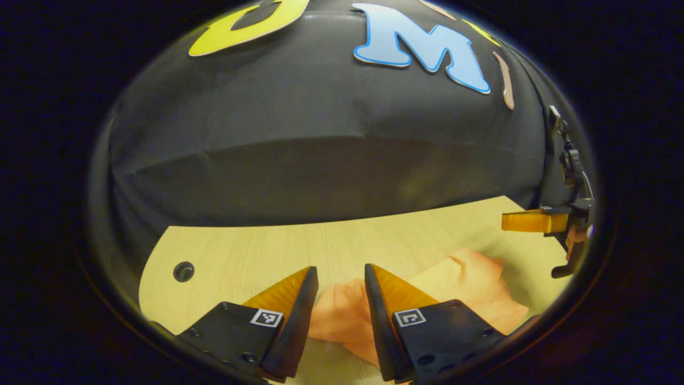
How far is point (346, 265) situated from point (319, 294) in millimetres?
68

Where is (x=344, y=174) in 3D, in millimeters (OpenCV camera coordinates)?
(5, -45, 319)

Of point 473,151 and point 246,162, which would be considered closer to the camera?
point 246,162

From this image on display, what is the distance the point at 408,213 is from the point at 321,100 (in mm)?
322

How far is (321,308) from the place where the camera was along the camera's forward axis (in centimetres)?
17.2

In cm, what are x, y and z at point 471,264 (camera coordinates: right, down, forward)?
(23.5, 14.2, 22.0)

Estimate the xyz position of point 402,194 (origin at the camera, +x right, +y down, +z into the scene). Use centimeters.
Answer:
(13.4, -0.3, 36.3)

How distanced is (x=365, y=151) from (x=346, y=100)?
114mm

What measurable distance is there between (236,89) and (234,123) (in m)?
0.081

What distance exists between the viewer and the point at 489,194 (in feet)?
1.459

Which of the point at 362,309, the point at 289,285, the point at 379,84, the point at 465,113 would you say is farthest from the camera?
the point at 465,113

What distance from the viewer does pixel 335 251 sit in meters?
0.268

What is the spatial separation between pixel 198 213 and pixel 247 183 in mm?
170

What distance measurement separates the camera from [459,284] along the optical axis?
18.4 centimetres

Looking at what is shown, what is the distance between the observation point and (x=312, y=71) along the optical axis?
0.752ft

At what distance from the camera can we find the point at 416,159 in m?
0.331

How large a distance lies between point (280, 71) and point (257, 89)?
56 mm

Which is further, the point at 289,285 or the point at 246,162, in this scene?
the point at 246,162

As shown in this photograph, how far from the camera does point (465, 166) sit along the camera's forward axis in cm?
36.5

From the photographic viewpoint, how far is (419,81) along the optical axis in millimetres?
253

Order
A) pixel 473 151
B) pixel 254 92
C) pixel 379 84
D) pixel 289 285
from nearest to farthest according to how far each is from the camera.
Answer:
pixel 289 285, pixel 254 92, pixel 379 84, pixel 473 151

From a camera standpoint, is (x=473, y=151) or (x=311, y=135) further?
(x=473, y=151)

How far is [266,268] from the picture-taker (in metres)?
0.222
